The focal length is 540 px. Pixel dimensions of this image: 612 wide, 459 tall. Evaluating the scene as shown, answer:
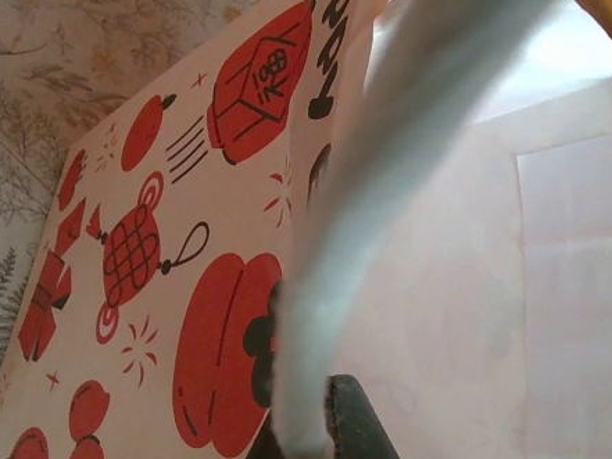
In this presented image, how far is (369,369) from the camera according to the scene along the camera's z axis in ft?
0.707

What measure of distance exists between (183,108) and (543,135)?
0.441ft

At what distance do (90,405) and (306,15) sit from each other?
13.2 centimetres

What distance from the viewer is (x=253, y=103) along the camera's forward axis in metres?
0.155

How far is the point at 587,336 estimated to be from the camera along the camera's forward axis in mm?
186

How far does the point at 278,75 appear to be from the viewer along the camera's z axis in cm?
14.9

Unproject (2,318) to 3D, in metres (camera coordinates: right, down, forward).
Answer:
(-0.156, 0.046, 0.279)

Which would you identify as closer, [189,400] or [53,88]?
[189,400]

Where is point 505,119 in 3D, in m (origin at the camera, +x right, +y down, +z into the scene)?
(0.078, -0.043, 0.208)

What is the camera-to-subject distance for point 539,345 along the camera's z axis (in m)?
0.194

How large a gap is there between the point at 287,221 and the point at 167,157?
8.1cm

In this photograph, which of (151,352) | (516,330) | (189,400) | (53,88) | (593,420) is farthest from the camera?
(53,88)

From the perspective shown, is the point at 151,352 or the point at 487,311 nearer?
the point at 151,352

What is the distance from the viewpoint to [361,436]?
69 mm

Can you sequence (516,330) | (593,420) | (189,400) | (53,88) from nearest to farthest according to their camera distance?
(189,400) < (593,420) < (516,330) < (53,88)

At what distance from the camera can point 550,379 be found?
0.189 meters

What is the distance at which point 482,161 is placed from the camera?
0.701 ft

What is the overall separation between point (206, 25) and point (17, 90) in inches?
6.36

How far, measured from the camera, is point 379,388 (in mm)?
213

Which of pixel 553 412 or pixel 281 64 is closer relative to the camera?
pixel 281 64

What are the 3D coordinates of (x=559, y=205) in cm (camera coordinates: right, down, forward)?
(9.5, -0.9, 20.1)

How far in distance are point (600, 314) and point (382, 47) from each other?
0.428 feet

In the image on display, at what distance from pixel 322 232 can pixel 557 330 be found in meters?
0.126
